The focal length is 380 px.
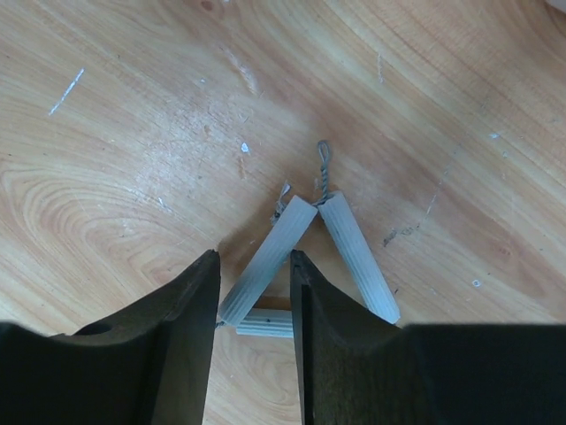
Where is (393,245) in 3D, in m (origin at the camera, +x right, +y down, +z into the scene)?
(0.043, 0.013, 0.148)

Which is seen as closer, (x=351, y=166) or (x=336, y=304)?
(x=336, y=304)

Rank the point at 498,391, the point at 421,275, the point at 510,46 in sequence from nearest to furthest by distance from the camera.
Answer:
the point at 498,391 → the point at 510,46 → the point at 421,275

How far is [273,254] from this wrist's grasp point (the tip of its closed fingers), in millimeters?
10

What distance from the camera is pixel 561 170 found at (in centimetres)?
13.8

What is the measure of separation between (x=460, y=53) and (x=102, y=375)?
138mm

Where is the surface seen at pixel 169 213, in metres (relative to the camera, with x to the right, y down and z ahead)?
(-0.045, 0.001, 0.150)

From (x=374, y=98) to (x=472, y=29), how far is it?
0.125 ft

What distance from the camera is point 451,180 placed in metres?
0.141

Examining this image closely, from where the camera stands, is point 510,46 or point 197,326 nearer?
point 197,326

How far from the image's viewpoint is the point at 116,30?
13.3 centimetres

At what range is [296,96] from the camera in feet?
0.446

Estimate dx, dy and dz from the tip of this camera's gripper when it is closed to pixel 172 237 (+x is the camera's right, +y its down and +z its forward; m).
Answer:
(-0.034, -0.008, 0.004)

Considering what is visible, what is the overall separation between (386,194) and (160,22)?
10.2cm

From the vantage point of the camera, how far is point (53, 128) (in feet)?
0.471

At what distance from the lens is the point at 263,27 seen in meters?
0.131

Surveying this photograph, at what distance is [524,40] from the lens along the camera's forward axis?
0.128 metres

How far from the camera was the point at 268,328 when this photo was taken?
0.500 ft

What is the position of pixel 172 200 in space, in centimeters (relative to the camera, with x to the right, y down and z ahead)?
(-4.3, -0.5, 14.8)

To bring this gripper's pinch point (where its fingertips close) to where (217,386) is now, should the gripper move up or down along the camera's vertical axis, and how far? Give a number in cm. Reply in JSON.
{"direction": "down", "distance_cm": 5.9}

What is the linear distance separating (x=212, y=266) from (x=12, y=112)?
101 mm

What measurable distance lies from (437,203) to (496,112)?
3.7 cm

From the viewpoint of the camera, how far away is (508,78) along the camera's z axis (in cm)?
13.1

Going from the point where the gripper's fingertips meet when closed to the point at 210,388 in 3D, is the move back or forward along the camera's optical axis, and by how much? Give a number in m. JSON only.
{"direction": "forward", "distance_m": 0.021}

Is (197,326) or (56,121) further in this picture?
(56,121)

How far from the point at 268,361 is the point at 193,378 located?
3.05 inches

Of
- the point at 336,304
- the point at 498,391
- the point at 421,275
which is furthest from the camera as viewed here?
the point at 421,275
